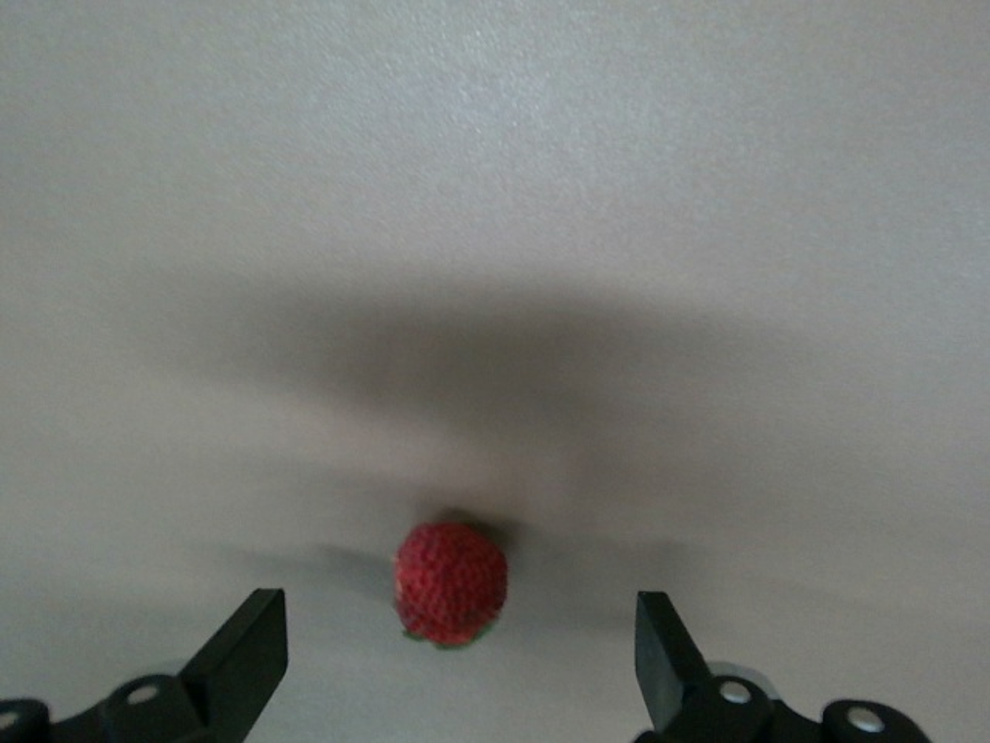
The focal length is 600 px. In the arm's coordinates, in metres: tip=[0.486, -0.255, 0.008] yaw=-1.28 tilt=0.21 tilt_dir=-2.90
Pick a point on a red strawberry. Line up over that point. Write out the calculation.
Red strawberry: pixel (452, 571)
Where the gripper would land: (462, 605)
Offset right in the image ≈ -0.001 m
Offset up in the image ≈ 0.015 m
Image right, in the arm's axes = (cos(yaw), sin(yaw)) = (cos(-1.28), sin(-1.28)) = (0.287, -0.958)
Image up, in the arm's axes = (-sin(yaw), cos(yaw)) = (0.958, 0.287)
Move = offset right · image right + offset up · image up = -0.001 · (0.287, -0.958) + 0.015 · (0.958, 0.287) = (0.014, 0.005) m
New position = tip + move = (0.486, -0.255) + (0.014, 0.005) = (0.500, -0.250) m
Length of the move = √(0.014² + 0.005²) = 0.015 m
Lined up to begin with (within 0.02 m)? 0.015 < 0.02, so yes
